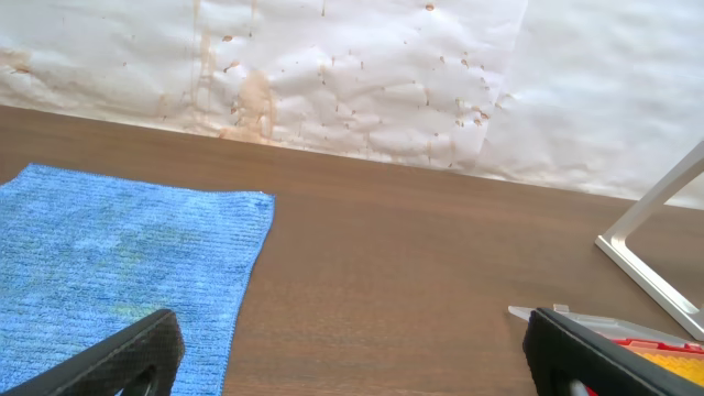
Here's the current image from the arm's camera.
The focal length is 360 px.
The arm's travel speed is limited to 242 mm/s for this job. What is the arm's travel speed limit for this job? 242 mm/s
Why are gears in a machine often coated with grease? Grease reduces friction and wear between the gear teeth as they move.
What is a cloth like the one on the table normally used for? It is normally used for wiping and drying surfaces.
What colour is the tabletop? Brown
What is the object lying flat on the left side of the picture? A blue cloth
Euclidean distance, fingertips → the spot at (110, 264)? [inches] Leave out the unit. 12.1
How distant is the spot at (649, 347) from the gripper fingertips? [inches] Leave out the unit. 11.5
